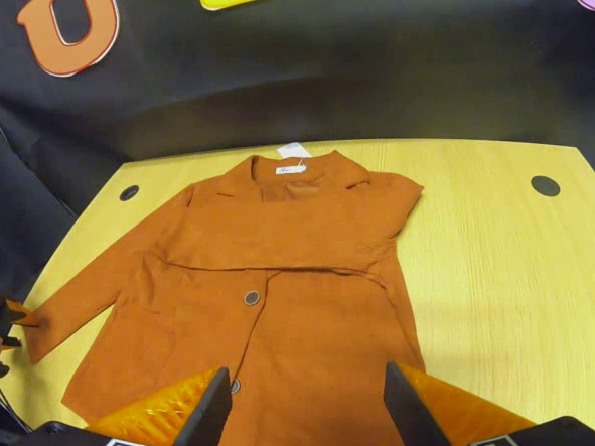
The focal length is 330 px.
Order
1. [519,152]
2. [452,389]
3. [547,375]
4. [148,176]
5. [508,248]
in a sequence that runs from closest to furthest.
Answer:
[452,389], [547,375], [508,248], [519,152], [148,176]

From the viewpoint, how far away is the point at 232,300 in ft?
1.336

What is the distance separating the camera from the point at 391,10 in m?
0.360

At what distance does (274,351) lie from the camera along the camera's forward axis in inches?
13.51

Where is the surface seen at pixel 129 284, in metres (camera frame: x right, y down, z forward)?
(-0.274, 0.109, 0.465)

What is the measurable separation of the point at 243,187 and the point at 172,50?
320mm

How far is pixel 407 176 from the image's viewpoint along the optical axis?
1.739 ft

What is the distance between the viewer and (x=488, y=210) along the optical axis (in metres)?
0.433

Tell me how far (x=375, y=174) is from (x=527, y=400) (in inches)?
17.56

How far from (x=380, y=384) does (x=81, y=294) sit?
52.4 centimetres

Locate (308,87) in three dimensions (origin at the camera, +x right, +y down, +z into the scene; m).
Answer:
(0.018, -0.270, 0.520)

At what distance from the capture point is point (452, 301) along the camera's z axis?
1.145 feet

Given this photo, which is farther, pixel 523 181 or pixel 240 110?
pixel 240 110

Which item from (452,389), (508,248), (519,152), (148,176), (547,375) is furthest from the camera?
(148,176)

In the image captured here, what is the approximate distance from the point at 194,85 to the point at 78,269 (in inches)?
18.69

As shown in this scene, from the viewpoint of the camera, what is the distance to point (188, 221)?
547mm

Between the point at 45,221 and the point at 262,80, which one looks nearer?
the point at 262,80

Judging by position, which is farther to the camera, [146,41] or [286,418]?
[146,41]

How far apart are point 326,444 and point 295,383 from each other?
0.284 feet

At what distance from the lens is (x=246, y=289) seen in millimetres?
414

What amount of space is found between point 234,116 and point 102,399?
0.606 m

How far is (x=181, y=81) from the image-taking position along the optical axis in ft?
1.715

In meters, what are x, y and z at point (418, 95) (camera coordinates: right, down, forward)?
(0.208, -0.257, 0.497)
